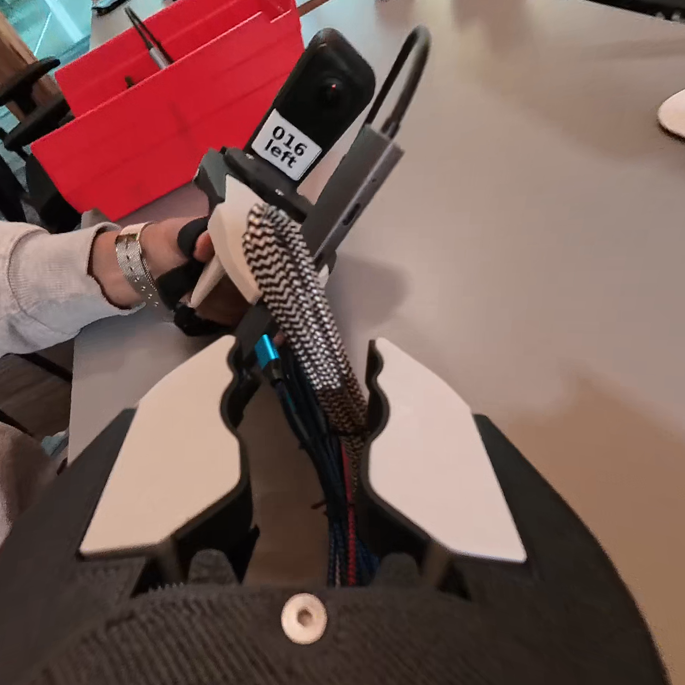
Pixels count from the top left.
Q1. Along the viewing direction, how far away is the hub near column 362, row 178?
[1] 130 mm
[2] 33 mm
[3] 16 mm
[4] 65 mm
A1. 1

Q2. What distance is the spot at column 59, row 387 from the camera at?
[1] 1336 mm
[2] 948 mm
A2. 1

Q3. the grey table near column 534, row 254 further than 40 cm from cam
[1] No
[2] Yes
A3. 1

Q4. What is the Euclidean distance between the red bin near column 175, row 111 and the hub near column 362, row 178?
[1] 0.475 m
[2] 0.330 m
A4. 2

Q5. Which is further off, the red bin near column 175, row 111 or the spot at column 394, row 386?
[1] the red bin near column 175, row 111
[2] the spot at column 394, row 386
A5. 1

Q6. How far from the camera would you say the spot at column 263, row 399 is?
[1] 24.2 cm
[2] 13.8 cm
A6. 1

